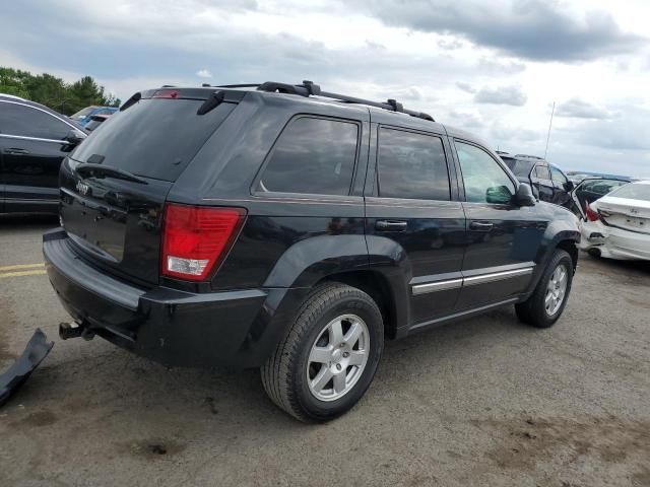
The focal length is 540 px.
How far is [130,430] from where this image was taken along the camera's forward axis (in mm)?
2805

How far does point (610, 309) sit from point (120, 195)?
5.45m

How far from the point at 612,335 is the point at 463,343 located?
66.3 inches

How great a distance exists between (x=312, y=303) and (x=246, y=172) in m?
0.75

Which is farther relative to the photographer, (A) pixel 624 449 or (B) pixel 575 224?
(B) pixel 575 224

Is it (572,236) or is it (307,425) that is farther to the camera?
(572,236)

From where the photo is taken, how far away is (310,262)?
2717 mm

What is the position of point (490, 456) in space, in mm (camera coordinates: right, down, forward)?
(882, 1137, 2889)

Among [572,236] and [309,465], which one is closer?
[309,465]

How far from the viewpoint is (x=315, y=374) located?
3.00 metres

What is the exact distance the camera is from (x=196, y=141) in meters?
2.65

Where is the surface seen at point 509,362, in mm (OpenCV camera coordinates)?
(1437, 930, 4215)

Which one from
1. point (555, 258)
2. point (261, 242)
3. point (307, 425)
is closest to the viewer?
point (261, 242)

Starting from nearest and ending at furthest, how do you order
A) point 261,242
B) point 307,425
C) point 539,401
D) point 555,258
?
point 261,242 < point 307,425 < point 539,401 < point 555,258

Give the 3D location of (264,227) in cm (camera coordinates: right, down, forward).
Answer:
(-29, -7, 257)

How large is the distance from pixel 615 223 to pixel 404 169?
237 inches

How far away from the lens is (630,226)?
785 cm

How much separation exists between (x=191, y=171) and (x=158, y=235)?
33 cm

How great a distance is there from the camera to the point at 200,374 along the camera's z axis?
11.5 ft

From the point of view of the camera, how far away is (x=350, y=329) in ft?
10.0

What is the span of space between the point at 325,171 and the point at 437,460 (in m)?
1.63

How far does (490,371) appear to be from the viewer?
4004 mm

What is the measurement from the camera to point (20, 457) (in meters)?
2.50
